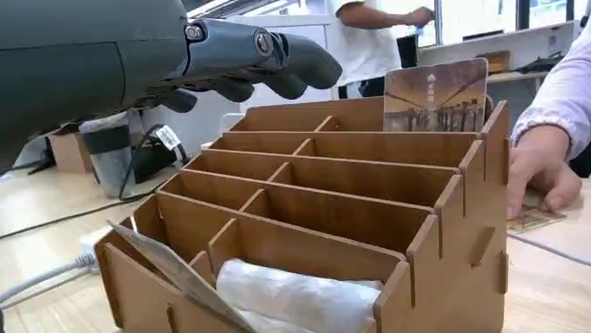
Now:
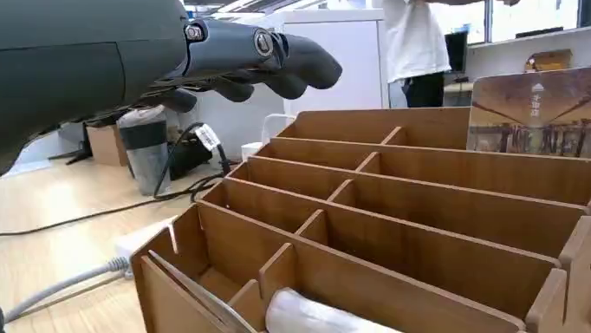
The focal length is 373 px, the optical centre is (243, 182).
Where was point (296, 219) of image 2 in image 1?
[242, 199]
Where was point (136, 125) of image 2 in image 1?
[98, 130]
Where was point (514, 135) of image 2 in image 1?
[417, 118]
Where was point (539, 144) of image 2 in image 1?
[435, 124]
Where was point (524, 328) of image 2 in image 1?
[404, 259]
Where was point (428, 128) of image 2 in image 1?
[353, 116]
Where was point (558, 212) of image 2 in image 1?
[440, 174]
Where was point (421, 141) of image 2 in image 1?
[348, 127]
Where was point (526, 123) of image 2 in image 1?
[425, 107]
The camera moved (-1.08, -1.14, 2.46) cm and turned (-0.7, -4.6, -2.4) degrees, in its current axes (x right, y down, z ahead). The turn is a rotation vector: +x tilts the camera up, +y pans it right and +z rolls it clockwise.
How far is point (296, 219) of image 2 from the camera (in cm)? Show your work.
Match in image 1: (242, 199)
Lens distortion: small
Without the rotation = (242, 199) rotated by (0.7, 4.6, 2.4) degrees = (271, 195)
Shift in x = 271 - 296 = -25 px
Pixels from centre = 271 - 243 = 28 px
Depth = (focal length × move right - pixels from centre × move ahead) / shift = (373 × (-1.08) - 28 × 2.46) / (-25) = (-402.84 - 68.88) / (-25) = -471.72 / (-25) = 18.9 cm
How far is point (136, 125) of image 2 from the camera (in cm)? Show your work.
Match in image 1: (98, 130)
Lens distortion: small
Without the rotation = (98, 130) rotated by (0.7, 4.6, 2.4) degrees = (134, 122)
Shift in y = 122 - 125 = -3 px, too small to triangulate
Depth ≈ 62.9 cm
